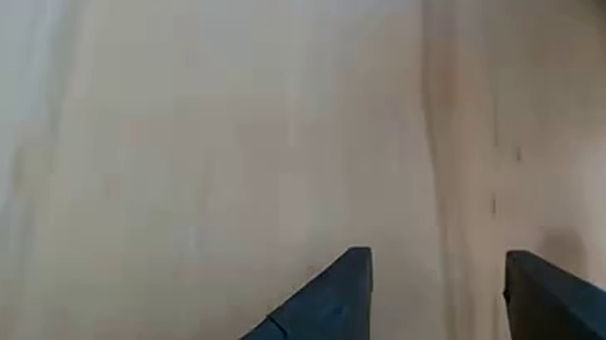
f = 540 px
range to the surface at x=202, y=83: 11.6 centimetres
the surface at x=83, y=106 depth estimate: 11.0 centimetres
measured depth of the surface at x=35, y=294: 9.8 centimetres
